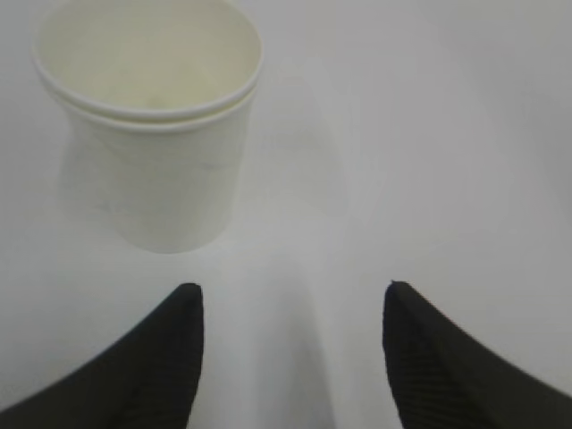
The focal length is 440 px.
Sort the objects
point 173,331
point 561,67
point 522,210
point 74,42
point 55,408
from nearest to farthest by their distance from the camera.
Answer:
1. point 55,408
2. point 173,331
3. point 74,42
4. point 522,210
5. point 561,67

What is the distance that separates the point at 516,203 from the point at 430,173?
47mm

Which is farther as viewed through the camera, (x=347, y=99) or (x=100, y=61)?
(x=347, y=99)

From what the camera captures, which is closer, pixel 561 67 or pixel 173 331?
pixel 173 331

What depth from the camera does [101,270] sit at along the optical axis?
18.2 cm

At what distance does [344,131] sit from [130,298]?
14.9 centimetres

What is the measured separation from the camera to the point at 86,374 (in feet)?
0.249

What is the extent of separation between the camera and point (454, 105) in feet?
0.941

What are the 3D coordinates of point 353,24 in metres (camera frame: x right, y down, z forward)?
(0.051, -0.134, 0.338)

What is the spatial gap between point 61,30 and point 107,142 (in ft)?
0.143

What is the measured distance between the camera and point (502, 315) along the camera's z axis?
0.631 feet

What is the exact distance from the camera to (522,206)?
0.773 feet

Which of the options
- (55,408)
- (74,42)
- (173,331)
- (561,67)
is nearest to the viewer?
(55,408)

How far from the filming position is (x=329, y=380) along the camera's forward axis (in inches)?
6.52

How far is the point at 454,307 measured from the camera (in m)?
0.192

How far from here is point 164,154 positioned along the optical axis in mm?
137

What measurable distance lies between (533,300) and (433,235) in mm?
50

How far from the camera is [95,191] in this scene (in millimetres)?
207

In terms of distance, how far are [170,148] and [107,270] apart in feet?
0.245

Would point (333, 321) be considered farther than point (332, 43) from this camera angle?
No

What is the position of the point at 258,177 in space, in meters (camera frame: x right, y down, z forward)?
(-0.014, -0.012, 0.227)

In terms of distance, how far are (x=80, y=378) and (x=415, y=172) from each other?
8.02 inches

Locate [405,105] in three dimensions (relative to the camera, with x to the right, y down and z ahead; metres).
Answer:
(0.076, -0.060, 0.281)
